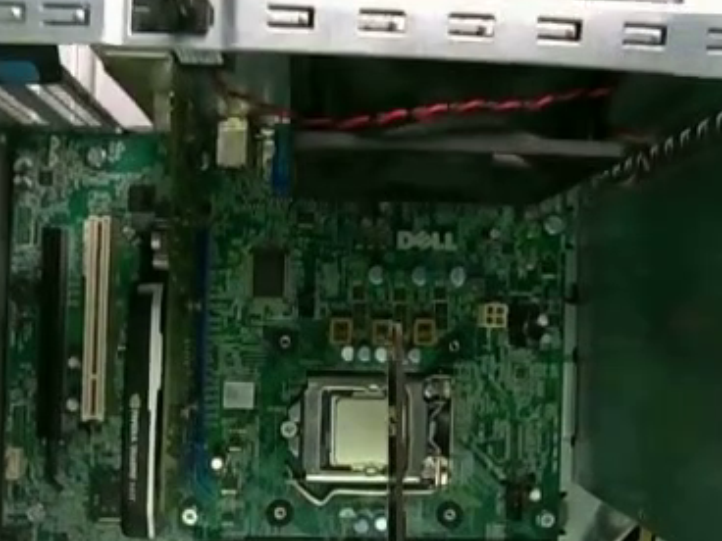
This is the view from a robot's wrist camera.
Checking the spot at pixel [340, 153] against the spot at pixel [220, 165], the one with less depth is the spot at pixel [340, 153].
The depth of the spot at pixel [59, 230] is 0.328 meters.
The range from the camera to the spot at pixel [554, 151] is 0.206 meters.
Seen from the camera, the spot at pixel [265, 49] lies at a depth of 0.191 meters.
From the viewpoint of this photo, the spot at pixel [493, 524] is 0.342 meters away.
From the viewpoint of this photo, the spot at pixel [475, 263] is 0.349 meters away.
